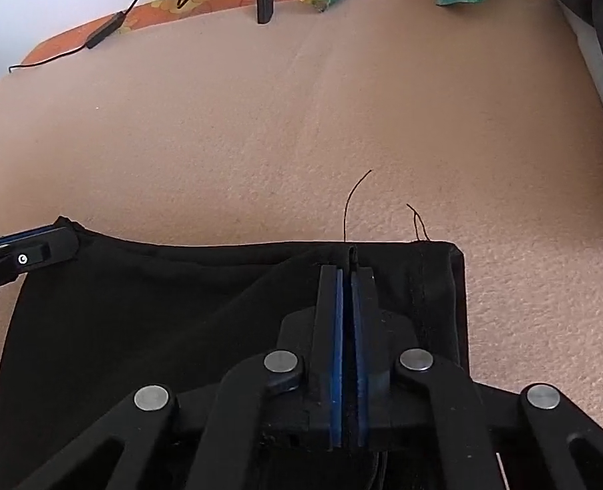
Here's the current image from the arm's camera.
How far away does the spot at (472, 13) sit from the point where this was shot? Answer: I'd estimate 26.3 cm.
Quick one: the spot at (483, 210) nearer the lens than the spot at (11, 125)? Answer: yes
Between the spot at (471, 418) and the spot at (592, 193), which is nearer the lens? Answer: The spot at (471, 418) is closer to the camera.
